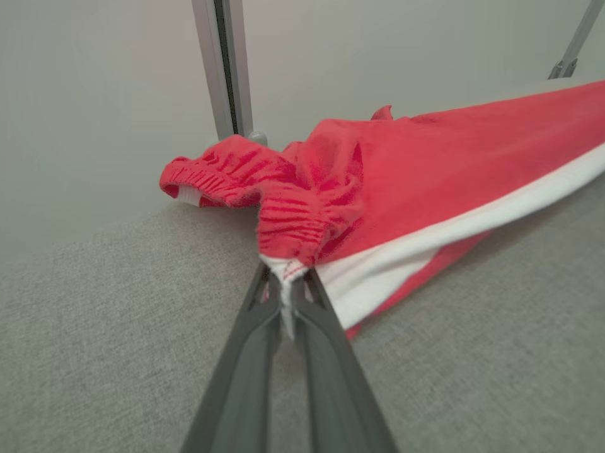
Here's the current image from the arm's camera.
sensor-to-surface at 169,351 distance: 5.1 in
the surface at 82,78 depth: 14.6 in
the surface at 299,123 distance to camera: 23.1 in
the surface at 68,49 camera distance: 13.7 in
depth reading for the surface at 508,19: 27.5 in
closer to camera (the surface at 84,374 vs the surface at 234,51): the surface at 84,374
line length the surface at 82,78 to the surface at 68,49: 1.3 in
